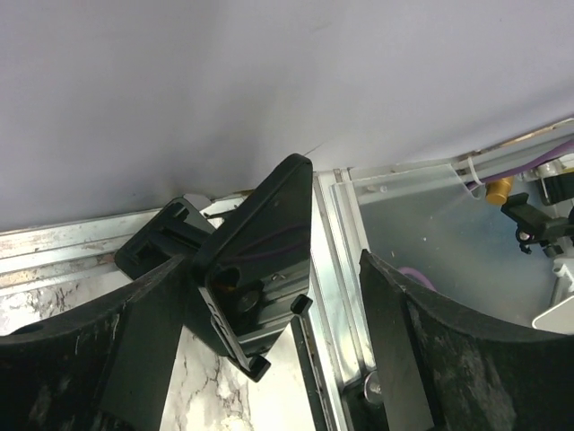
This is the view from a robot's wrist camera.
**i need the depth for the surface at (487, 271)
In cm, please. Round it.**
45 centimeters.

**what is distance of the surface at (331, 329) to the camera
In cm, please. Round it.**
33 centimeters.

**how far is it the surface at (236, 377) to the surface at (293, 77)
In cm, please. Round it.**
23 centimeters.

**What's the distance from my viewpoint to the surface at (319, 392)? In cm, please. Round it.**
31 centimeters.

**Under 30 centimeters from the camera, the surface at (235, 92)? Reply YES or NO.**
YES.

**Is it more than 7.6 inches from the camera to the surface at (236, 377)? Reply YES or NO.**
YES.

